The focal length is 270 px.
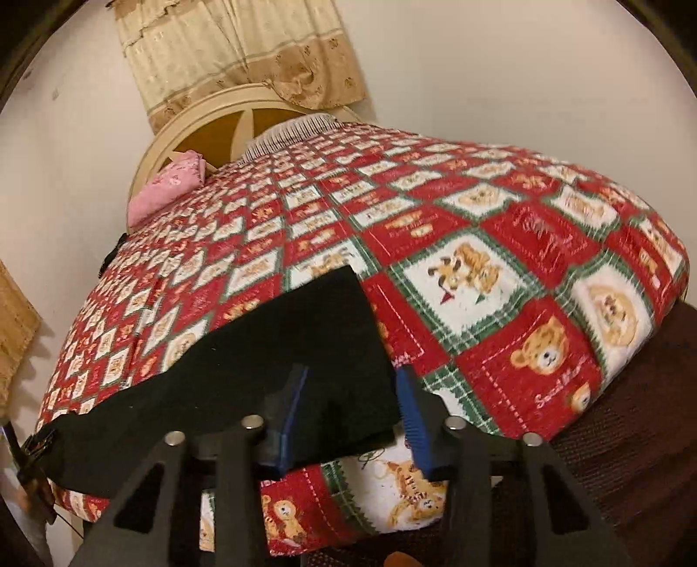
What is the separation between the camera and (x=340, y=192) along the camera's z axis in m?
0.517

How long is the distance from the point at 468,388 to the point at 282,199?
0.586 metres

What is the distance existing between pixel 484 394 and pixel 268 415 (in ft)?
0.360

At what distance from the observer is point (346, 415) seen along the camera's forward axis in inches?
5.56

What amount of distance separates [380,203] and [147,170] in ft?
6.363

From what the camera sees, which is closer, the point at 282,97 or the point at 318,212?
the point at 318,212

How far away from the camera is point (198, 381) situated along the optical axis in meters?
0.182

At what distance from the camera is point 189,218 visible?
81.6 centimetres

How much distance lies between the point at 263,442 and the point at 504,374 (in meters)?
0.125

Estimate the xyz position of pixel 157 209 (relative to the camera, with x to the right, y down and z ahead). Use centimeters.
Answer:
(-113.6, -52.9, 119.3)

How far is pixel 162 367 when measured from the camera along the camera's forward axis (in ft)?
0.834

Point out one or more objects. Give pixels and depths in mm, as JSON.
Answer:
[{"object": "pants", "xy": [270, 349], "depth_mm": 187}, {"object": "headboard", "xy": [209, 117], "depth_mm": 1270}]

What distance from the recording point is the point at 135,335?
38.4 centimetres

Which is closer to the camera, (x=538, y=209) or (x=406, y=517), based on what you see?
(x=406, y=517)

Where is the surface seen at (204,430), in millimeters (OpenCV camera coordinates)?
(-105, 93, 154)

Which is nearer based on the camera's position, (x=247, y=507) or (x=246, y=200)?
(x=247, y=507)

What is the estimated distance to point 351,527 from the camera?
10.3cm

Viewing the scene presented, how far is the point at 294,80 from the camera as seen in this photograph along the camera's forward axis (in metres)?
1.286
